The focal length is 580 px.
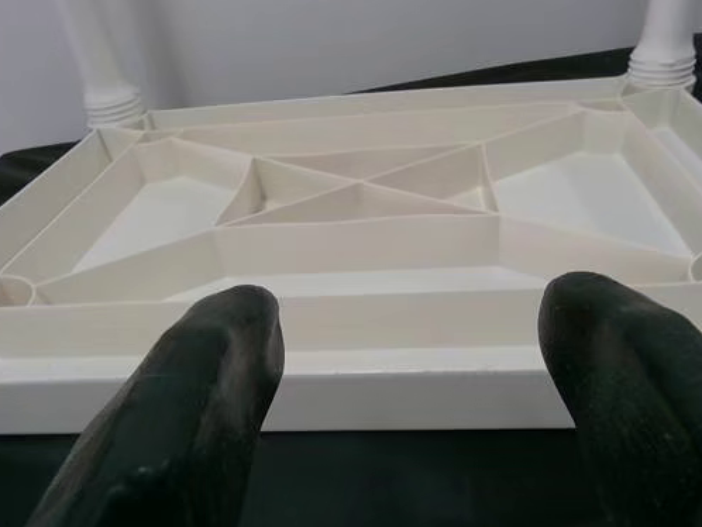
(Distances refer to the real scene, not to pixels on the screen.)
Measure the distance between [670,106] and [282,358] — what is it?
0.449 m

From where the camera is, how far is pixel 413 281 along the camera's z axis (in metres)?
0.318

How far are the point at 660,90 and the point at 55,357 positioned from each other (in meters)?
0.460

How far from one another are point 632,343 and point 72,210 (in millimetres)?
388

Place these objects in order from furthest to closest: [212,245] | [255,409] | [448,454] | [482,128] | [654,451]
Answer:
[482,128] → [212,245] → [448,454] → [255,409] → [654,451]

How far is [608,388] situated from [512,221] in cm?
24.6

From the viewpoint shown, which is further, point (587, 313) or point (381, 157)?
point (381, 157)

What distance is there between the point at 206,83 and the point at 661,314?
659 mm

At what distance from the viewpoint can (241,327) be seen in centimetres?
8.2

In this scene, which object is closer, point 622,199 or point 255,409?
point 255,409

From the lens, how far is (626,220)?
1.130 feet

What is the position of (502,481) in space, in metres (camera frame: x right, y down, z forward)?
(0.057, 0.082, 0.214)

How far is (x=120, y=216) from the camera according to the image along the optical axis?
418 millimetres

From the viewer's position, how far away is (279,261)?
1.111 feet

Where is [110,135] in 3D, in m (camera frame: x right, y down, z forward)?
(-0.206, -0.110, 0.500)

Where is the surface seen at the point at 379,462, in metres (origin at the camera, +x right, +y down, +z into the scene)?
(0.012, 0.079, 0.227)

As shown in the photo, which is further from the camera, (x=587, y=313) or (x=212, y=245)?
(x=212, y=245)

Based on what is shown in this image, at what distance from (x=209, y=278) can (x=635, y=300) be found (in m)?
0.282

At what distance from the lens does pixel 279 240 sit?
0.337 meters

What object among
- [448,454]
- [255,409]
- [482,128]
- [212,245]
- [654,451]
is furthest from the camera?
[482,128]

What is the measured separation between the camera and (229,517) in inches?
2.85

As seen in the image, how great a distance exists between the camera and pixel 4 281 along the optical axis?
12.42 inches

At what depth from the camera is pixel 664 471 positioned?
6.3 centimetres
